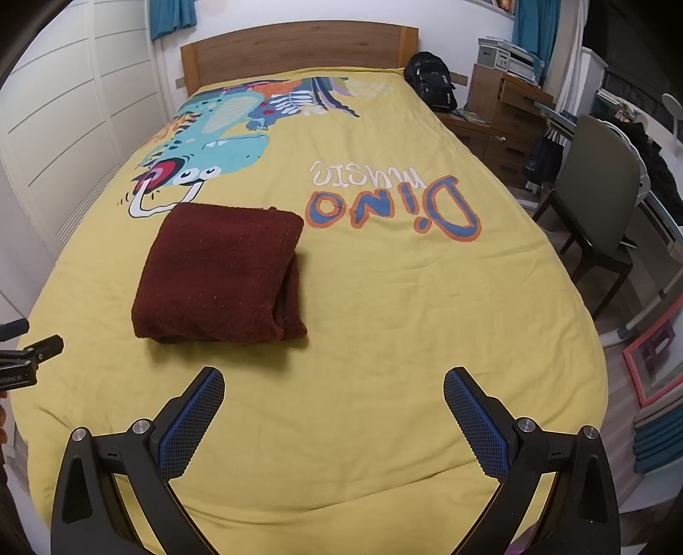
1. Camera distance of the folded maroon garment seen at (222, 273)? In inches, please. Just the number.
12.6
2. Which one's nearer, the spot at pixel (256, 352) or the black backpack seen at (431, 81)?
spot at pixel (256, 352)
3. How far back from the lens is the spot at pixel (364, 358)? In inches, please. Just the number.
13.0
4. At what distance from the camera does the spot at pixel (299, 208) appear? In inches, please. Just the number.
19.5
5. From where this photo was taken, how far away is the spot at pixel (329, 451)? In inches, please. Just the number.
10.5
